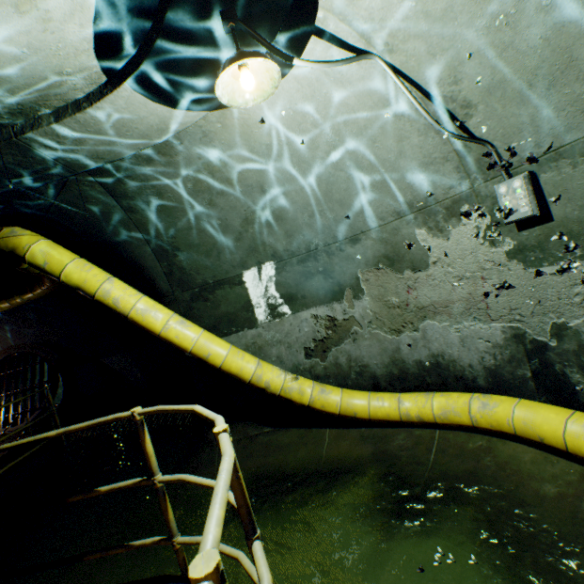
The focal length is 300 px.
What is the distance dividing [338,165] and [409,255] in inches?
59.8

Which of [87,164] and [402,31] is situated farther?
[87,164]

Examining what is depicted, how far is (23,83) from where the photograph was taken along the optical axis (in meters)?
2.17

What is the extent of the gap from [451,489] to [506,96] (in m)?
3.85

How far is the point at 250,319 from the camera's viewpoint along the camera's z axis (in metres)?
5.29

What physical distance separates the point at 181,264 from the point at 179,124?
2.41 meters

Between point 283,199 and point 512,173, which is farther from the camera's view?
point 283,199

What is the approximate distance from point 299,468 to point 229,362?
187 cm

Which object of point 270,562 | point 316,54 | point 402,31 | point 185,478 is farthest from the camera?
point 270,562

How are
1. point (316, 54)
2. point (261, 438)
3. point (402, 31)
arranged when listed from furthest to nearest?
point (261, 438) → point (316, 54) → point (402, 31)

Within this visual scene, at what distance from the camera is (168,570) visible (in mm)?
3465

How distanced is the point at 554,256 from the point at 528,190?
0.67 m

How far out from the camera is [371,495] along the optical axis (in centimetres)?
356

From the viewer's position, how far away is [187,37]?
222cm

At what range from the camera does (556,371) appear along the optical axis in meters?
3.11

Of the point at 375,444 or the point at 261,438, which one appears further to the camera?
the point at 261,438

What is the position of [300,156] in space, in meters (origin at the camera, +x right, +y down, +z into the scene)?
(0.11, -1.74, 3.90)

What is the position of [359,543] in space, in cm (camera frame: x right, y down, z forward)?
(71, 263, 313)

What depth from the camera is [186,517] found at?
4.10 meters

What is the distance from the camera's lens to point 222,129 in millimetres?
3524

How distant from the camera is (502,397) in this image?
3.45 metres

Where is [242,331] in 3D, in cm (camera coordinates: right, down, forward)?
(-89, 70, 534)

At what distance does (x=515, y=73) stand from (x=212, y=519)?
11.3ft
